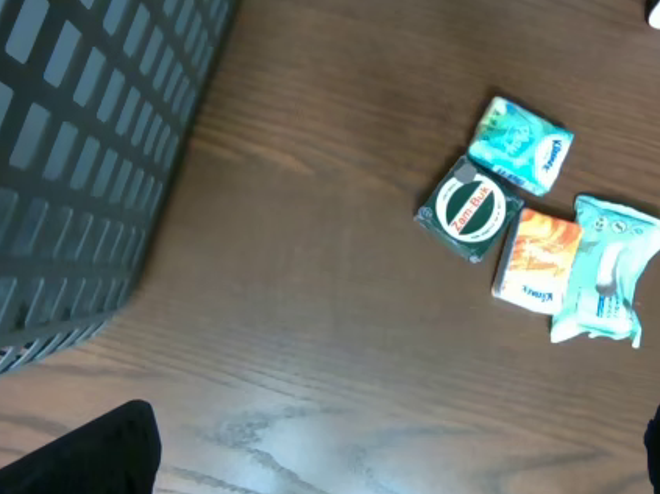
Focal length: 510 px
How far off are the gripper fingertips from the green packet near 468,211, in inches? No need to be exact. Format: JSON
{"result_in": 13}

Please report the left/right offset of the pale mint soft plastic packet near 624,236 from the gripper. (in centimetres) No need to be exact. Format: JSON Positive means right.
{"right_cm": 18}

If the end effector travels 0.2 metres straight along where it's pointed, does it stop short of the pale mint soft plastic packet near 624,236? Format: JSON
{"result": true}

